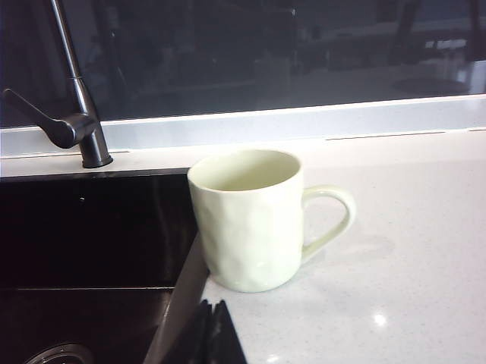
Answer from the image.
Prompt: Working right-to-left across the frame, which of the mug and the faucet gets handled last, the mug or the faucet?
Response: the faucet

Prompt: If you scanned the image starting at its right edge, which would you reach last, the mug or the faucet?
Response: the faucet

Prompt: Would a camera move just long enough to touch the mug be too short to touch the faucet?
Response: yes

